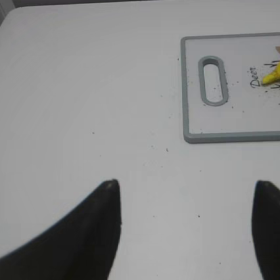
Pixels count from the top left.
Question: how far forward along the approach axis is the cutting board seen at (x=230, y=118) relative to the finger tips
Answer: approximately 313 mm

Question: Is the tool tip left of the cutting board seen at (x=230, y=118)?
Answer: yes

